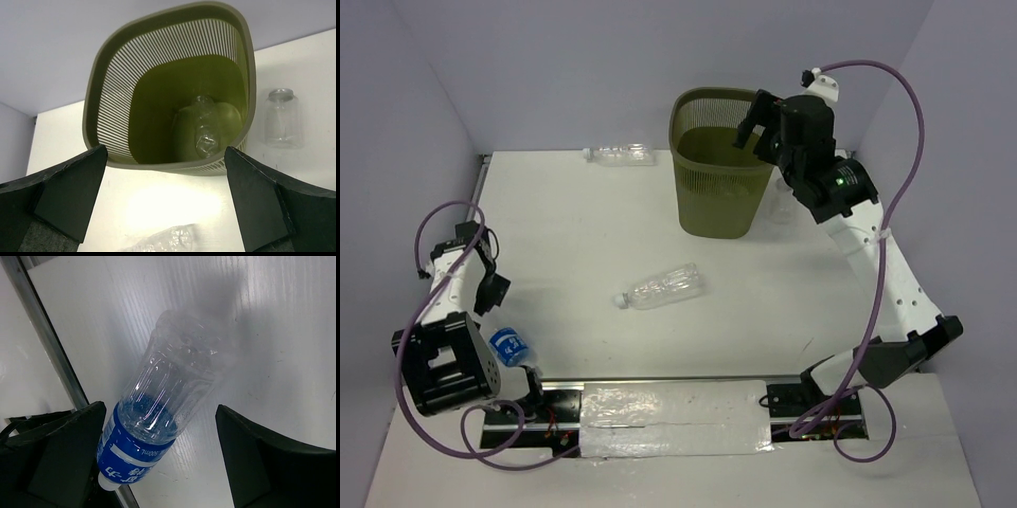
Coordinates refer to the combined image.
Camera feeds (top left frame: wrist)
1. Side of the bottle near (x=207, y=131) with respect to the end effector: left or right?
right
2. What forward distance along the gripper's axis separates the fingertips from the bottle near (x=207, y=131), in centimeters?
Close to 23.1 cm.
